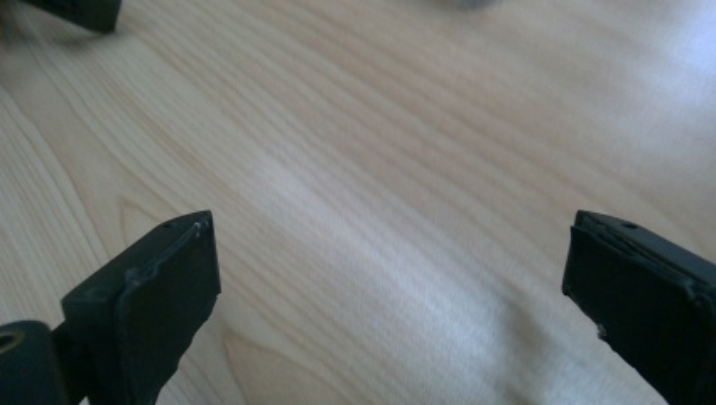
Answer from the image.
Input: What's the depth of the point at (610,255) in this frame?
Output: Around 7.5 centimetres.
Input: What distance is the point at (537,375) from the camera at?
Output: I'd estimate 10.6 centimetres.
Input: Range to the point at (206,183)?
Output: Approximately 14.9 centimetres.
